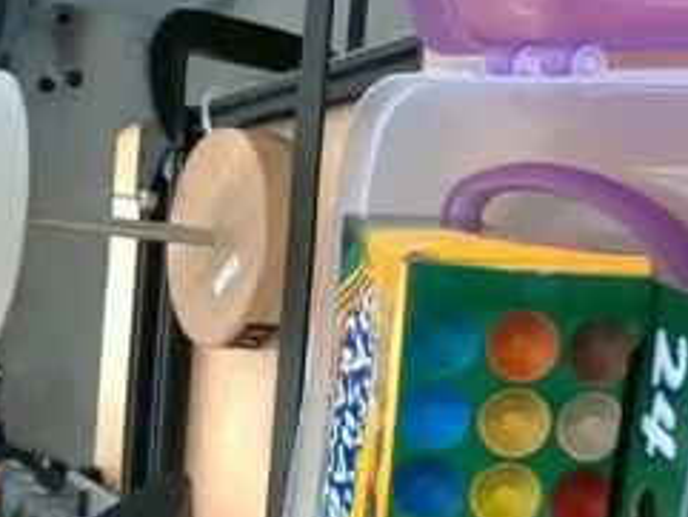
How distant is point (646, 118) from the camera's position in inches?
6.12

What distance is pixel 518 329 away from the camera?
83 mm

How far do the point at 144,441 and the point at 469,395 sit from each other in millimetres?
636

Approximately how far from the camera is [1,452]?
354.1 cm

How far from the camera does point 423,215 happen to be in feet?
0.64

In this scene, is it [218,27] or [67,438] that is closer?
[218,27]

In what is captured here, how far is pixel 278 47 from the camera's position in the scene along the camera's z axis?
68.8cm

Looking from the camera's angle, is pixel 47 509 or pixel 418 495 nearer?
pixel 418 495

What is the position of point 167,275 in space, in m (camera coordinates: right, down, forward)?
(-0.130, 0.014, 0.675)

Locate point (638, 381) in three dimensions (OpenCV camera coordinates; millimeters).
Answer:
(27, 11, 85)

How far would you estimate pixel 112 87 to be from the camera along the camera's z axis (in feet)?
10.54

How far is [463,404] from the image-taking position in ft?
0.27

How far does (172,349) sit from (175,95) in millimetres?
181

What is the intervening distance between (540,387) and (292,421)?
0.462ft

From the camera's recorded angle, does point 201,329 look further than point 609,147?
Yes

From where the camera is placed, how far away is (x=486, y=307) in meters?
0.08

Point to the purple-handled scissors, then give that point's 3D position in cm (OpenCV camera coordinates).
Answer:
[603, 218], at (4.7, -0.7, 17.1)

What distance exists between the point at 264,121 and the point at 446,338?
0.52 m
